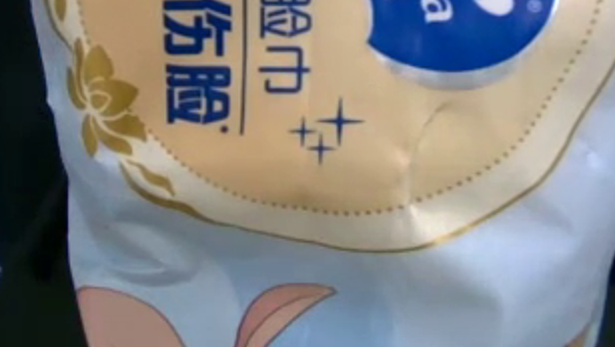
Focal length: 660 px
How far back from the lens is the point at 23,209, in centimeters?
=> About 35.9 centimeters
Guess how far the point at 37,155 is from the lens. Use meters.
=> About 0.379 meters
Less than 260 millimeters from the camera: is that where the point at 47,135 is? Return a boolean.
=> False
